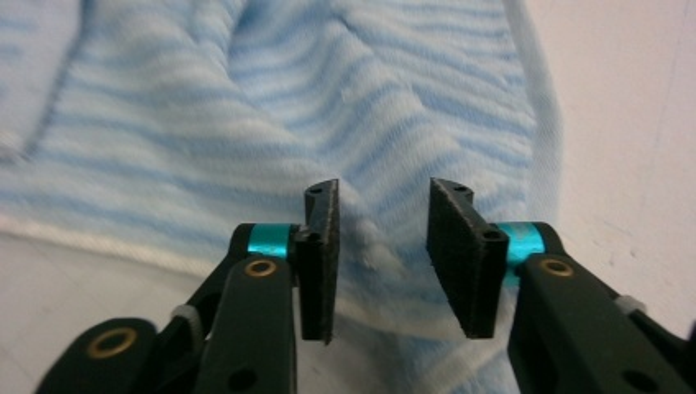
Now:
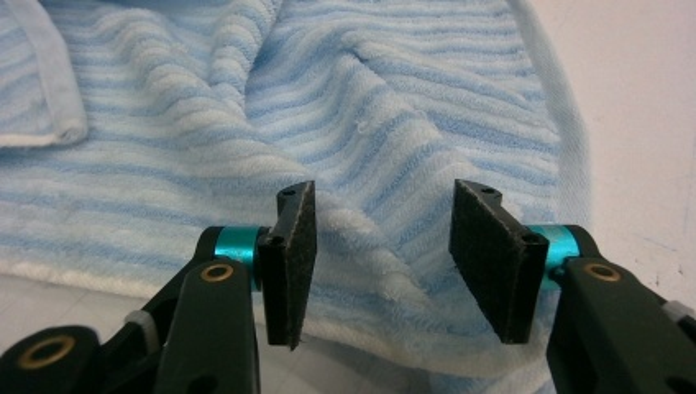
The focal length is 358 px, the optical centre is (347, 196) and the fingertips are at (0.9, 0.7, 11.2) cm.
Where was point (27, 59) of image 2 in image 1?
out of view
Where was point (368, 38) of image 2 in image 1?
[358, 6]
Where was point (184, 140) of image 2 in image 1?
[162, 99]
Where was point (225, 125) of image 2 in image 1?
[214, 86]
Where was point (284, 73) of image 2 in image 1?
[269, 35]
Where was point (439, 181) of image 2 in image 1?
[420, 153]
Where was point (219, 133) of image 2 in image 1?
[206, 94]
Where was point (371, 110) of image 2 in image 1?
[357, 80]
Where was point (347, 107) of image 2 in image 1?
[332, 75]
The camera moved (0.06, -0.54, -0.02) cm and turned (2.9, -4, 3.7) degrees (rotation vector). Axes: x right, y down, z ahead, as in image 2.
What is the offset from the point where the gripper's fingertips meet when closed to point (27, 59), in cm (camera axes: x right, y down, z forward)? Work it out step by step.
Match in image 1: out of view, so can't triangulate
Estimated depth ≈ 17.8 cm
Right of the camera ≈ -16.1 cm
Down from the camera ≈ -6.9 cm
Offset = (right, down, depth) - fingertips = (-16.1, -6.9, 17.8) - (0.9, 0.7, 11.2) = (-17.0, -7.6, 6.6) cm
Is that point where the fingertips would close? no
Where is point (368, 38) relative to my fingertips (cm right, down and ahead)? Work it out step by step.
Match in image 1: (358, 6)
Lens distortion: small
Corrected for the turn = (358, 6) rotated by (-2.9, 4, -3.7) degrees = (371, 27)
Shift in y = 27 - 38 = -11 px
Pixels from centre = 27 - 196 = -169 px
Depth = (focal length · move down - pixels from centre · move ahead) / shift = (358 · (-0.54) - (-169) · (-0.02)) / (-11) = (-193.32 - 3.38) / (-11) = -196.7 / (-11) = 17.9 cm
Right of the camera = (x - centre x) · depth / focal length = (368 - 347) · 17.9 / 358 = 1.1 cm
Down from the camera = (y - centre y) · depth / focal length = (38 - 196) · 17.9 / 358 = -7.9 cm
Offset = (right, down, depth) - fingertips = (1.1, -7.9, 17.9) - (0.9, 0.7, 11.2) = (0.2, -8.6, 6.7) cm
Is that point where the fingertips would close? no
